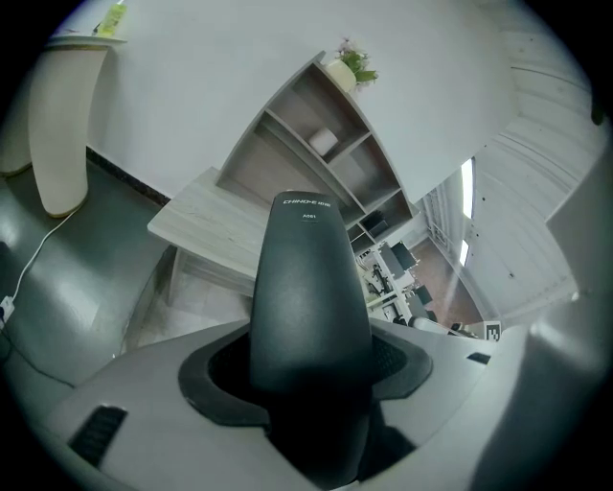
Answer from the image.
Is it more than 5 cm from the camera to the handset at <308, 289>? Yes.
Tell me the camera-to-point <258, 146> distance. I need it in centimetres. 53
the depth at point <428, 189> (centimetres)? 77
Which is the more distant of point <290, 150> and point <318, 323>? point <290, 150>
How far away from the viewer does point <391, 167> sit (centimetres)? 53
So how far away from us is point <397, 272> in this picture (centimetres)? 255
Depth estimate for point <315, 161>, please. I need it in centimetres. 60
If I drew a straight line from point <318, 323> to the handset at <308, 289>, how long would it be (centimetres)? 2
